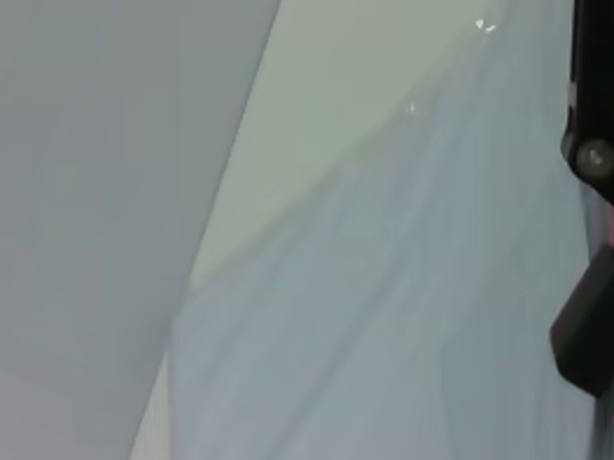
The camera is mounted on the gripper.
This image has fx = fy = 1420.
- Does the spot @ (372, 456) lie farther from the camera than the spot at (159, 377)? Write 1 for yes and 0 for no.
- 0
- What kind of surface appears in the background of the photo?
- The background shows plain, pale surfaces, one greyish and one off-white, meeting along a slanted straight line.
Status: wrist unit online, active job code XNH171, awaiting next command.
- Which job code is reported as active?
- XNH171
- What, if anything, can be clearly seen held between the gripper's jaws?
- No object can be clearly seen held in the gripper, as only dark parts of it are visible at the right edge.
- What's the camera depth reading for the spot at (59, 405)? I need it in inches. Tell me briefly.
- I'd estimate 17.8 inches.
- 12 inches — is the spot at (211, 314) closer than that to the camera? Write 1 for yes and 0 for no.
- 0
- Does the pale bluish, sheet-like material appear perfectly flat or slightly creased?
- It appears slightly creased, with soft folds running along it.
